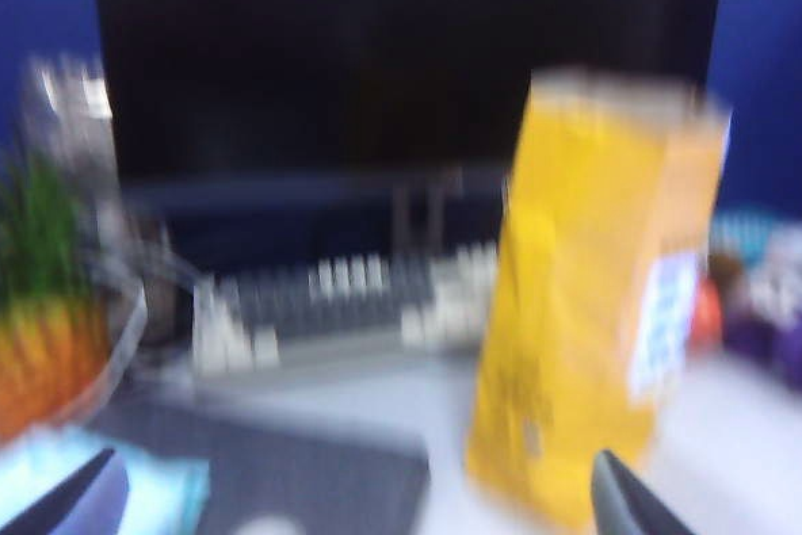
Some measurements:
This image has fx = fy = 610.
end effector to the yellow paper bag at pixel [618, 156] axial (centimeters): 24.3
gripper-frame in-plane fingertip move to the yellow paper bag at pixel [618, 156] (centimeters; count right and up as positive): (11.7, -5.6)
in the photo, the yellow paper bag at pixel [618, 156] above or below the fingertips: above
